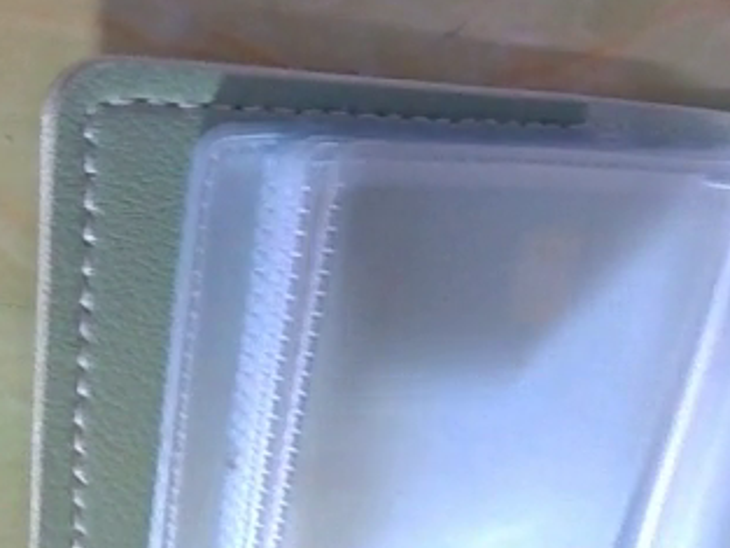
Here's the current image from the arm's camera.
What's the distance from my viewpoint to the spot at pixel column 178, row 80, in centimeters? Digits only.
8.1
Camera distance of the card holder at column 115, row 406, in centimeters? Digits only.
8.8
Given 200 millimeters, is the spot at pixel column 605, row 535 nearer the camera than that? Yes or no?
yes
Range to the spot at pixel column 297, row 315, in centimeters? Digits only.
8.8
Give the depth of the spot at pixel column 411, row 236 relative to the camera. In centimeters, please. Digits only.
9.0
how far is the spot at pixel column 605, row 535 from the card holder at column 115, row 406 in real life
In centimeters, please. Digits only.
7.1
